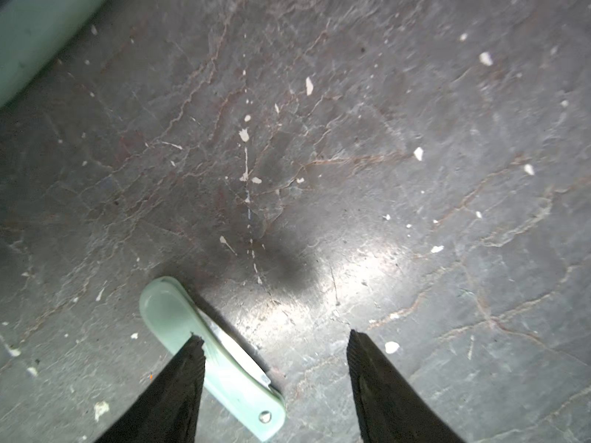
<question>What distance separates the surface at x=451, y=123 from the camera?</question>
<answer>Roughly 0.122 metres.</answer>
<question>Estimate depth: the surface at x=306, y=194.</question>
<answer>Maybe 0.120 metres.</answer>
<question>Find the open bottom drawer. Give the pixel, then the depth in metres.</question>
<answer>No open bottom drawer in view, so I can't say.</answer>
